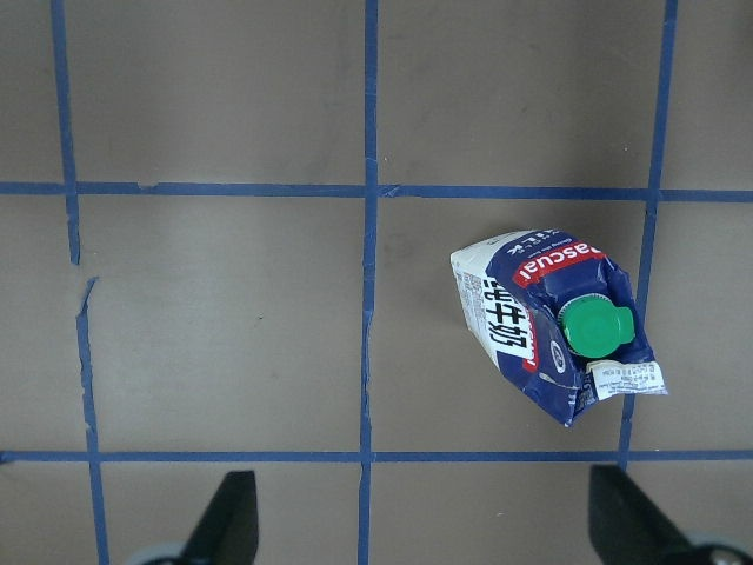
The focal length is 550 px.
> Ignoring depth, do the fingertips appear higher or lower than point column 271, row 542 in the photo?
higher
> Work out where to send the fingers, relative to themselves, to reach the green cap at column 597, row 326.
100 mm right, 21 mm up and 125 mm forward
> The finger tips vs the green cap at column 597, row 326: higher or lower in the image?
lower
